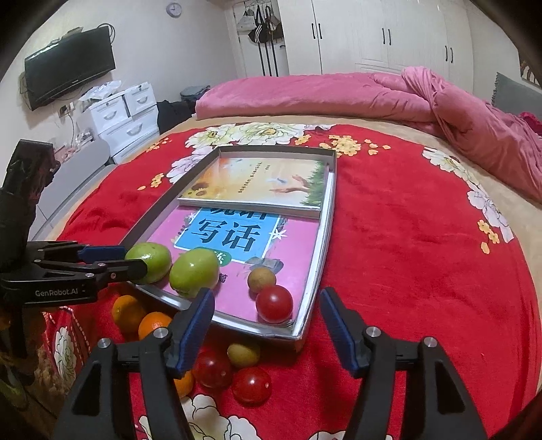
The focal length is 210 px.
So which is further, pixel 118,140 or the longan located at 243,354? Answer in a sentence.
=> Of the pair pixel 118,140 and the longan located at 243,354, the one farther out is pixel 118,140.
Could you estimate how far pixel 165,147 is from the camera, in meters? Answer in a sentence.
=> The camera is separated from pixel 165,147 by 0.499 m.
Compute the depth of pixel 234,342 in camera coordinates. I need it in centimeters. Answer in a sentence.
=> In camera coordinates, pixel 234,342 has a depth of 13.9 cm.
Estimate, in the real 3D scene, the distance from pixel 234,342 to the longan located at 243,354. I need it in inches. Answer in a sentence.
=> A straight line from pixel 234,342 to the longan located at 243,354 would be 0.5 in long.
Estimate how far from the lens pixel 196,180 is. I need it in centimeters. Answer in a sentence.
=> The depth of pixel 196,180 is 32.6 cm.
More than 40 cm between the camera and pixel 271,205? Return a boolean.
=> false
